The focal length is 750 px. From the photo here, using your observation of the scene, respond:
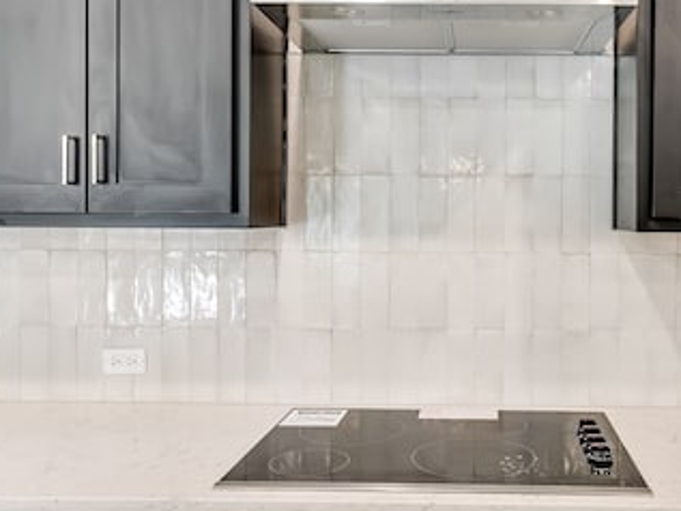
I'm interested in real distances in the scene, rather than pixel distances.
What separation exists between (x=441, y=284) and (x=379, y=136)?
458mm

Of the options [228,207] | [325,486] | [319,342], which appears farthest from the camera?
[319,342]

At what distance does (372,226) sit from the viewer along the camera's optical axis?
7.05 feet

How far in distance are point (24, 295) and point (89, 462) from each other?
0.75 m

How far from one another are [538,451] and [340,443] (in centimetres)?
47

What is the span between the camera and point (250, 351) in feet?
7.30

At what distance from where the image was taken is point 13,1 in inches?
73.2

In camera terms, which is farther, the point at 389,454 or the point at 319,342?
the point at 319,342

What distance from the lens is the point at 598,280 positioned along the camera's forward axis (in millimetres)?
2042

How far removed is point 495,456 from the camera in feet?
5.56

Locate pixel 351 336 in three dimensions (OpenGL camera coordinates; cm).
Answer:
(4, -23, -218)

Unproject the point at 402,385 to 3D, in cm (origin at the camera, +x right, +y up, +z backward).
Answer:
(18, -37, -215)

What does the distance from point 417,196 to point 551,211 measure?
0.38m

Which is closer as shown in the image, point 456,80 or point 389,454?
point 389,454

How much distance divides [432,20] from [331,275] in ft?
2.61

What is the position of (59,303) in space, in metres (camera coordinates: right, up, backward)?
(-0.79, -0.13, -2.30)

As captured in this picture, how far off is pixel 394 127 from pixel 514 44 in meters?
0.41

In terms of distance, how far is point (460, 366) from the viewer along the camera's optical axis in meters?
2.13

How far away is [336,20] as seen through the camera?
5.88 ft

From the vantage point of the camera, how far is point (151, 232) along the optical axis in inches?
88.0

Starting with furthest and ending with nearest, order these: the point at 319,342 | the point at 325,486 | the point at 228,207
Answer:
1. the point at 319,342
2. the point at 228,207
3. the point at 325,486

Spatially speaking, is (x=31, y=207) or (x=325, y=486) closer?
(x=325, y=486)

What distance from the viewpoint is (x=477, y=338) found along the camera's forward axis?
211 centimetres
